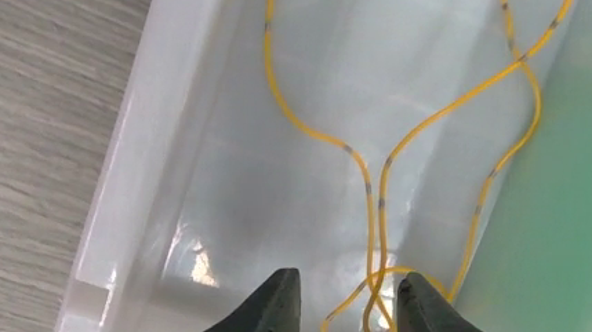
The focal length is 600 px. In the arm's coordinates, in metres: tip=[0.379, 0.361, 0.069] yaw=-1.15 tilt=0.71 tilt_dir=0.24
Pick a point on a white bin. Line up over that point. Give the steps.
White bin: at (228, 201)
Going straight down, the gripper lands at: (324, 241)
Error right in the image ≈ -0.031 m
Error up in the image ≈ 0.014 m
Image right, in the arm's axes = (cos(yaw), sin(yaw)) = (cos(-1.15), sin(-1.15)) = (0.408, -0.913)
Image up, in the arm's axes = (-sin(yaw), cos(yaw)) = (0.913, 0.408)
Move = error right × image right + error up × image up = -0.031 × (0.408, -0.913) + 0.014 × (0.913, 0.408) = (0.000, 0.034) m
Goal = tip + move = (0.379, 0.361) + (0.000, 0.034) = (0.379, 0.395) m
Distance to move = √(0.000² + 0.034²) = 0.034 m
Lined up before moving (within 0.02 m)? 0.034 ≥ 0.02, so no
